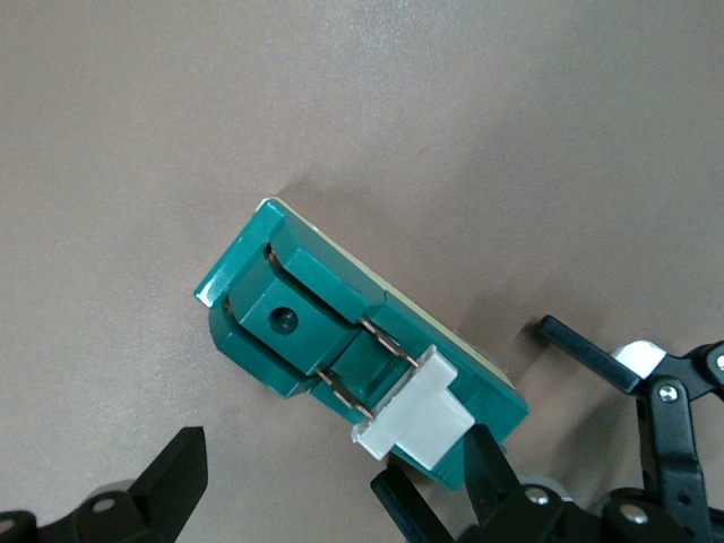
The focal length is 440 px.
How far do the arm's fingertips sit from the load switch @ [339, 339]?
around 5.3 centimeters

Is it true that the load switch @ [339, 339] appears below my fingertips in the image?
no

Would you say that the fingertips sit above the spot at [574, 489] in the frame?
yes

